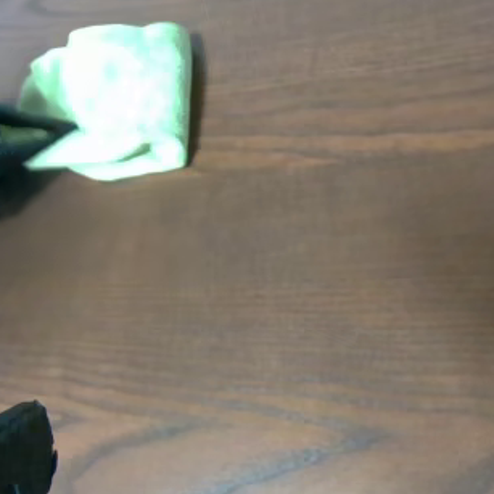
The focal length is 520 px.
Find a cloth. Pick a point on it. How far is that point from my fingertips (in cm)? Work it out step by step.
Where the fingertips would meet: pixel (298, 448), depth ≈ 9.5 cm
Cloth: pixel (108, 82), depth ≈ 41.1 cm
Forward = object depth - fingertip depth = 41.1 - 9.5 = 31.6 cm
Right of the fingertips ≈ -15.0 cm
Down from the fingertips ≈ -17.2 cm
Distance = √(forward² + right² + down²) = √(31.6² + (-15.0)² + (-17.2)²) = 39.0 cm
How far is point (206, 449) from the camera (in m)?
0.303
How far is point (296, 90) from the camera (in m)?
0.401
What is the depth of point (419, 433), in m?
0.276
